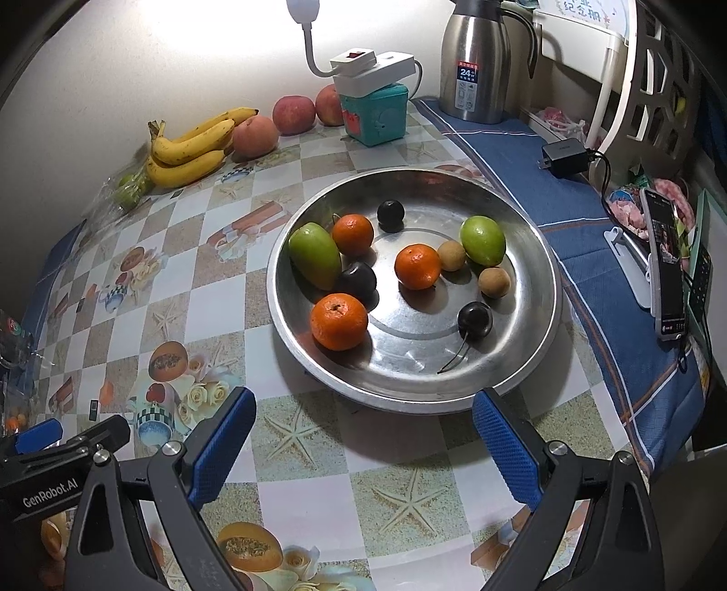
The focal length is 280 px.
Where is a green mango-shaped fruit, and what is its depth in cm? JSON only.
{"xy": [311, 247], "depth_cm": 20.9}
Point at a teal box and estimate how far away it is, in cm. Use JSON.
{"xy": [375, 117], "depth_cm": 30.6}
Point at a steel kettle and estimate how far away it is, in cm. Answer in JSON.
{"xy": [463, 101], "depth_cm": 36.5}
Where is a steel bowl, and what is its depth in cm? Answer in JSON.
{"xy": [390, 372], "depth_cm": 19.6}
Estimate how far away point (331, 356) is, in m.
0.195
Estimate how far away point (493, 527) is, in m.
0.130
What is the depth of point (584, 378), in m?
0.172
